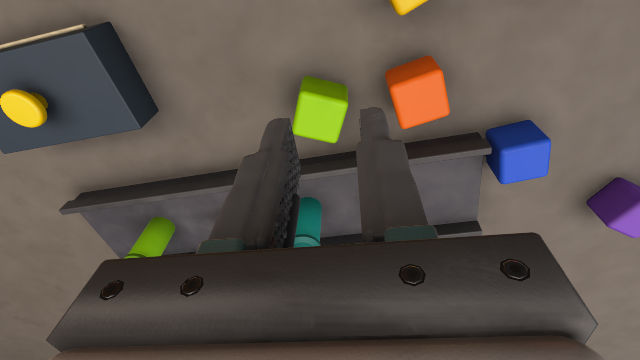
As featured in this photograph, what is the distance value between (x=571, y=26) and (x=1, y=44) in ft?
2.10

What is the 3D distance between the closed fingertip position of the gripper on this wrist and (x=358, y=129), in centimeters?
28.3

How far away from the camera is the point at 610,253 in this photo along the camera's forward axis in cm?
54.3

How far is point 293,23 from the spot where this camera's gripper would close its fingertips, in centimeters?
25.4

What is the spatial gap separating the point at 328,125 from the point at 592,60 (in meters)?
0.30

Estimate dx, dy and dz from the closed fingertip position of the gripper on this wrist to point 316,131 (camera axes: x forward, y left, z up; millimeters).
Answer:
(218, 8, 36)

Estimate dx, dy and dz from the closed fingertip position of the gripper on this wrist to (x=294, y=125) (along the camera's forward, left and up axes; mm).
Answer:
(217, 33, 43)

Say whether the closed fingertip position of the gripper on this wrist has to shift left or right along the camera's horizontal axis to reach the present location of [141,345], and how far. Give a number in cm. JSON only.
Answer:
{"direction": "left", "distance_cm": 3.7}

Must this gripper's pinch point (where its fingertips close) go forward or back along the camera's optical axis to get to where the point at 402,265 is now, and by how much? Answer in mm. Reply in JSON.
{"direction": "back", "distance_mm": 90}

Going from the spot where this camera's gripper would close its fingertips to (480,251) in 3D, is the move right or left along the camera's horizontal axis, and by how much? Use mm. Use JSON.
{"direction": "right", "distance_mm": 26}

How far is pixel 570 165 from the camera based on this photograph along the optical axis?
444mm

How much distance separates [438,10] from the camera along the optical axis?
0.34m

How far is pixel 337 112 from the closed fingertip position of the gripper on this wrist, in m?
0.21

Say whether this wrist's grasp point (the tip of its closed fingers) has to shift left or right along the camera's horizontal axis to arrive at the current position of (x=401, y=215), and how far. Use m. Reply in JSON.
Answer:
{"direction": "right", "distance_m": 0.017}

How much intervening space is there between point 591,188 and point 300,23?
1.510 ft

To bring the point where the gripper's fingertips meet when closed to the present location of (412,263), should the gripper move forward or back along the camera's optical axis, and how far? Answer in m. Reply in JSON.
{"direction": "back", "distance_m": 0.090}

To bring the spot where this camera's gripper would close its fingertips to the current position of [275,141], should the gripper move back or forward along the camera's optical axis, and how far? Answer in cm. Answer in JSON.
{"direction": "back", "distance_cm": 2.3}

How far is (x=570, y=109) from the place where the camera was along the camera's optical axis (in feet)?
1.30

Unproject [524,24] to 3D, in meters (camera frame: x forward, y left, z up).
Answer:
(0.343, -0.215, 0.163)

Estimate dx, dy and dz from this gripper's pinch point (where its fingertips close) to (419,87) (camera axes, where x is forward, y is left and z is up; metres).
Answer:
(0.181, -0.098, 0.076)
